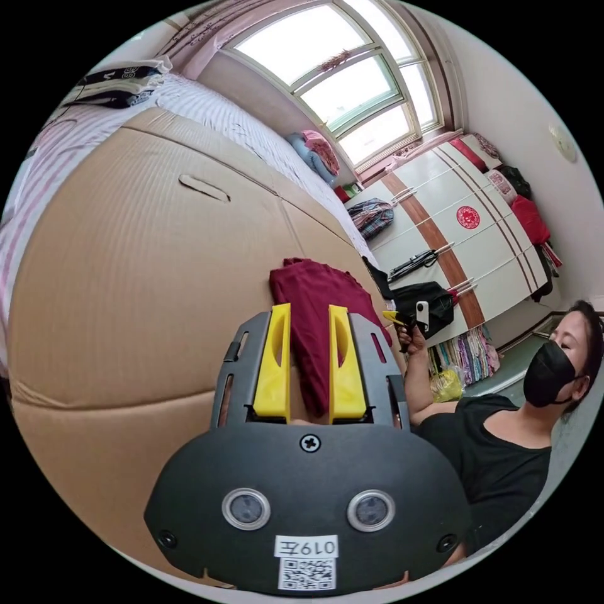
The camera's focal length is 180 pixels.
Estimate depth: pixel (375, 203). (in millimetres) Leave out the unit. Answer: 3744
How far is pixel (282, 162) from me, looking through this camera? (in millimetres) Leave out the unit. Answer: 1532
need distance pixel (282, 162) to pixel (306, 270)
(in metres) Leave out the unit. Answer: 1.686
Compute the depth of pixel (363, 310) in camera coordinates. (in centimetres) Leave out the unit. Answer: 91.9
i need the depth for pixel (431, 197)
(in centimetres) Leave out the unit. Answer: 316.9
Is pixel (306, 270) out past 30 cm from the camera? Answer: yes
